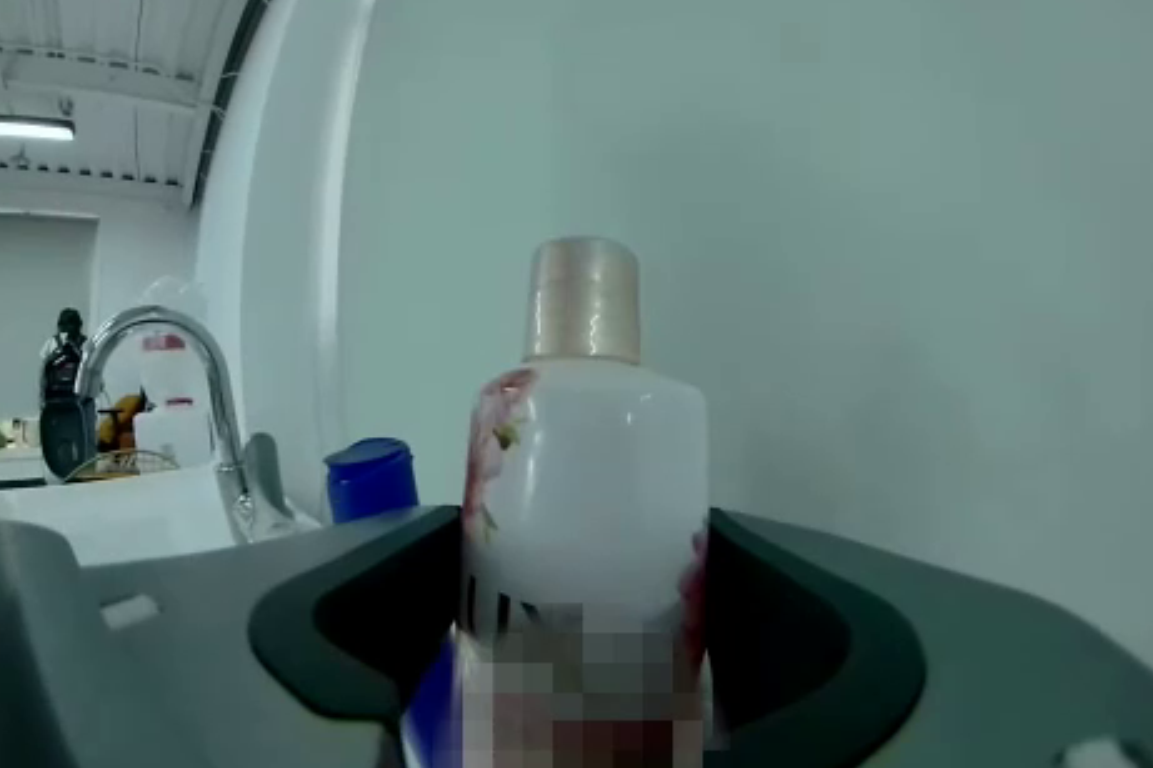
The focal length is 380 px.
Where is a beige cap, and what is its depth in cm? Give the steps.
Location: (584, 278)
Edges: (532, 298), (637, 300)
Span in pixels = √((637 - 532)² + (300 - 298)²) = 105 px
Actual span ≈ 2.5 cm
Depth = focal length · actual span / span in pixels = 380 · 2.5 / 105 = 9.0 cm
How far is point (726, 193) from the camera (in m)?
0.235
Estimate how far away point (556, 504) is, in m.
0.066
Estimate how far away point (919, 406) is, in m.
0.169
